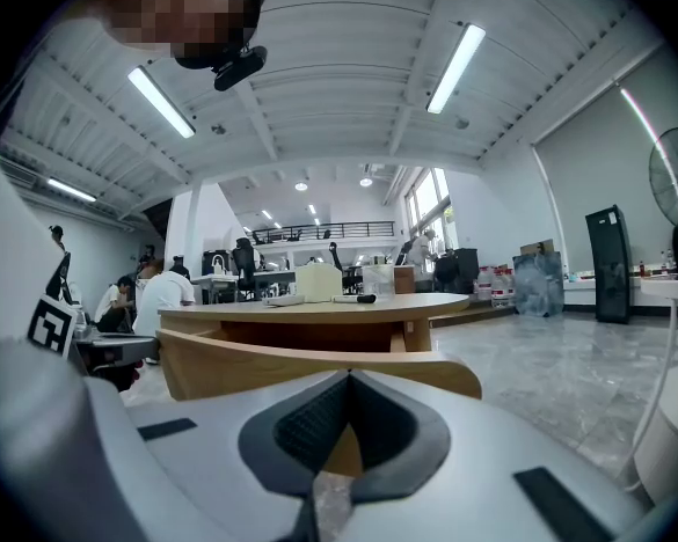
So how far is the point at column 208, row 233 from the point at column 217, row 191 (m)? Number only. 1.15
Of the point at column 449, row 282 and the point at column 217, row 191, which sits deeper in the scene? point at column 217, row 191
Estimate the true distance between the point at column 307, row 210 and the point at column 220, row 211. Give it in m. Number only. 2.91
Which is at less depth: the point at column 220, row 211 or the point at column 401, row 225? point at column 220, row 211
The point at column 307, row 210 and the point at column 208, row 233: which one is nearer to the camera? point at column 208, row 233
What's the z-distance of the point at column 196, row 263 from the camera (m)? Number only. 2.57
